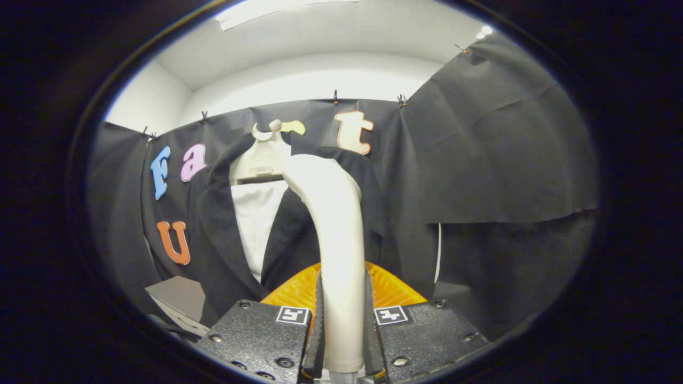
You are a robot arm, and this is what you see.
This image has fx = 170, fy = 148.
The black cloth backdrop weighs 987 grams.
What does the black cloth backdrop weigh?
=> 987 grams
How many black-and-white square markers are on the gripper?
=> There are two black-and-white square markers.
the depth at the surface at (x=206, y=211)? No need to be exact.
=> 22 cm.
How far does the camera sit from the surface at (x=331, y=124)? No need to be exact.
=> 80 cm.
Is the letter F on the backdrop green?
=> No, the letter F is blue.
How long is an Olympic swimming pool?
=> 50 metres
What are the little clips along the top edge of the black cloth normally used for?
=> They are normally used to grip and hold things, such as cloth or paper, in place.
